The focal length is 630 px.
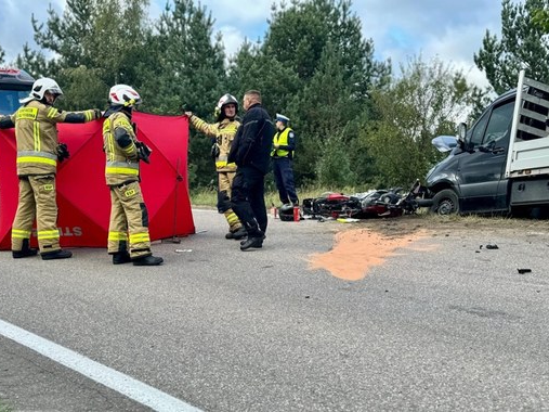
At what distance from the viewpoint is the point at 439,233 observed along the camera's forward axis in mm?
8455

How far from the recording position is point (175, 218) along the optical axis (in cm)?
845

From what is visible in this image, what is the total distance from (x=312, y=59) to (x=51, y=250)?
32.6 metres

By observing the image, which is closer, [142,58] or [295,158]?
[295,158]

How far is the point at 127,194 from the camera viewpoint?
666 centimetres

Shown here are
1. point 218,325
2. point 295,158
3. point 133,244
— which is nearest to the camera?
point 218,325

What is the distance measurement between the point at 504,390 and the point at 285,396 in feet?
3.59

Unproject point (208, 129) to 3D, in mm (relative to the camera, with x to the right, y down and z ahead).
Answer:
(-931, -1076, 8852)

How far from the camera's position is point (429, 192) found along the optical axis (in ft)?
35.3

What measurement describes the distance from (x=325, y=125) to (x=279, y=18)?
815 centimetres

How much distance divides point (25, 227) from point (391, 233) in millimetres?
4702

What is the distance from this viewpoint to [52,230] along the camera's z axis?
703 cm

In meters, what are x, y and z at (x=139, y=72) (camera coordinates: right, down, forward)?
(-8.97, -8.86, 41.56)

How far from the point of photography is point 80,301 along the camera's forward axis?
5.03m

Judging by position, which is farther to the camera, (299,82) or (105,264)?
(299,82)

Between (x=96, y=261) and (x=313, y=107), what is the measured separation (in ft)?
94.5

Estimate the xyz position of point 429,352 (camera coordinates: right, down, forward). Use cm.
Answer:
(92, 87, 373)

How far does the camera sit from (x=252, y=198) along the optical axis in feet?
25.7

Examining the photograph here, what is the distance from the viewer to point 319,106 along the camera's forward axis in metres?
34.6

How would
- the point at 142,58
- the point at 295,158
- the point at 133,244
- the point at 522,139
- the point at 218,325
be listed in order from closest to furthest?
1. the point at 218,325
2. the point at 133,244
3. the point at 522,139
4. the point at 295,158
5. the point at 142,58

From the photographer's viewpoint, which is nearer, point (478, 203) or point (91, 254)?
point (91, 254)

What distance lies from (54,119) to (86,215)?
1.22 m

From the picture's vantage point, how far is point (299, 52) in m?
37.5
